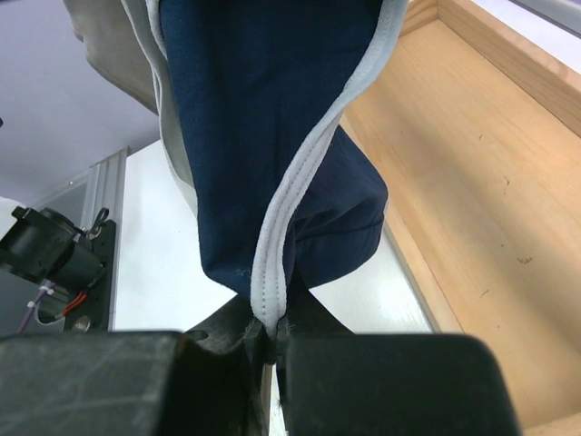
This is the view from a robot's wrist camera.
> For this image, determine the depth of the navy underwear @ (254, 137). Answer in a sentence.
The image puts the navy underwear @ (254, 137) at a depth of 117 millimetres.
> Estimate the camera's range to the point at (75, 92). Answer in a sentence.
The distance from the camera to the point at (75, 92) is 610 millimetres.
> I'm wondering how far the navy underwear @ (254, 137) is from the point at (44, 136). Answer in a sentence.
Going straight from the point at (44, 136) to the navy underwear @ (254, 137) covers 708 millimetres.
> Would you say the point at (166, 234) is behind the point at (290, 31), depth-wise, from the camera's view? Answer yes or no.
Yes
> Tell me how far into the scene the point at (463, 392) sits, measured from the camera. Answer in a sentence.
The camera depth at the point at (463, 392) is 30 millimetres.
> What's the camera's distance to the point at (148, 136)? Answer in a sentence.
The camera is separated from the point at (148, 136) by 704 millimetres.
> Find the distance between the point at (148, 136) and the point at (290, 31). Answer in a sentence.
The distance from the point at (148, 136) to the point at (290, 31) is 664 millimetres.
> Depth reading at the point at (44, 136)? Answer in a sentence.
From the lens, the point at (44, 136) is about 653 millimetres away.
